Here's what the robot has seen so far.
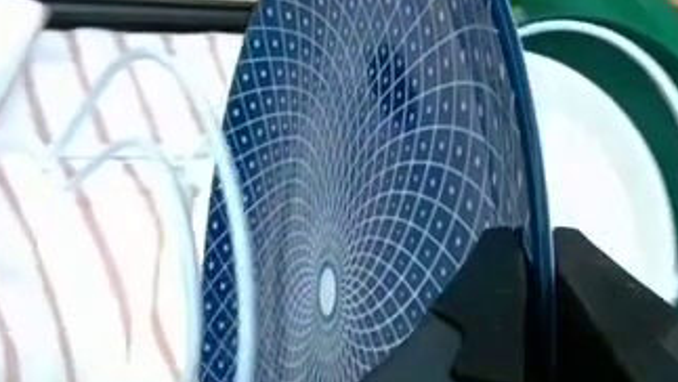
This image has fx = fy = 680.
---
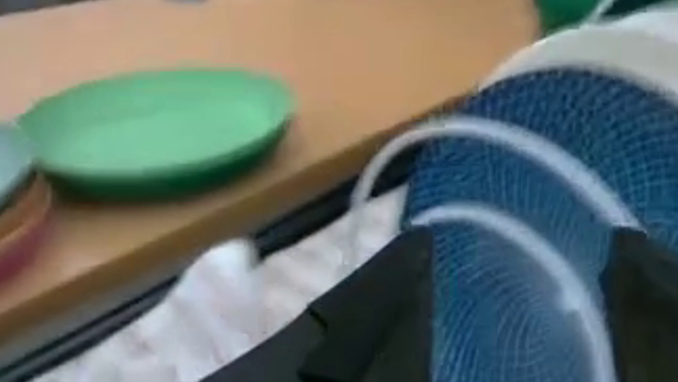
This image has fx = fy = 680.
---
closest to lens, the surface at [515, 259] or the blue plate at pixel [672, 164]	The blue plate at pixel [672, 164]
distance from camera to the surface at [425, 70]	91.9 cm
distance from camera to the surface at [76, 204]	61.6 cm
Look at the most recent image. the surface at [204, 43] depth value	100.2 cm
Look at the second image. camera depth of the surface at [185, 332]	45.0 cm
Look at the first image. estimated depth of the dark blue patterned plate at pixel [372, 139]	15.4 cm
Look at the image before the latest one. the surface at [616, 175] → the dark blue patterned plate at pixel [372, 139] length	21.6 cm
